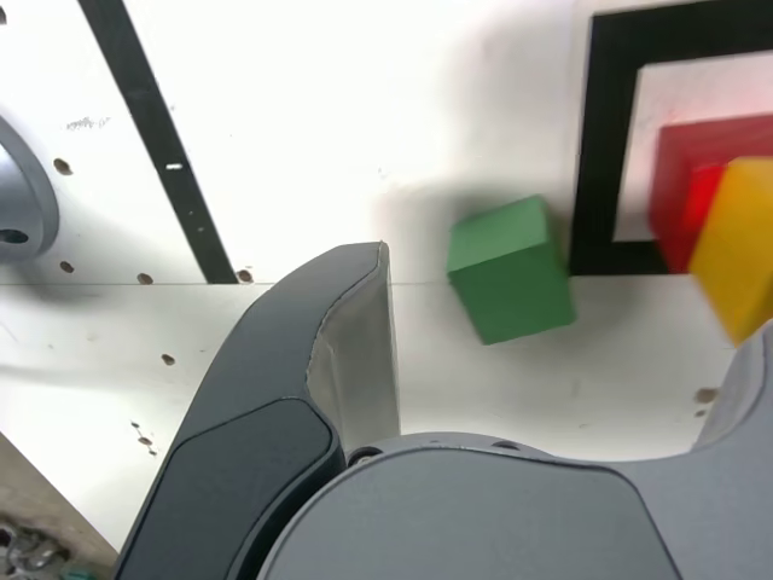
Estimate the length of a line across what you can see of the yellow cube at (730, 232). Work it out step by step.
Real span ≈ 5.0 cm
Edge pixels: (730, 164), (730, 336)
Span in pixels = 336 - 164 = 172 px
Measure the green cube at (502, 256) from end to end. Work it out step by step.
Real span ≈ 5.4 cm
Edge pixels: (488, 211), (526, 334)
Span in pixels = √((526 - 488)² + (334 - 211)²) = 129 px
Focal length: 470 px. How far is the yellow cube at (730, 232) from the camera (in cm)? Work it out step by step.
Depth = focal length · real span / span in pixels = 470 · 5.0 / 172 = 13.7 cm
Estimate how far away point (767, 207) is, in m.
0.118
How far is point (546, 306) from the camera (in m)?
0.180
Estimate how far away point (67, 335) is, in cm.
31.8
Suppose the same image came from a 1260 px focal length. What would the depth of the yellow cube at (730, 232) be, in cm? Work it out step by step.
Depth = focal length · real span / span in pixels = 1260 · 5.0 / 172 = 36.6 cm
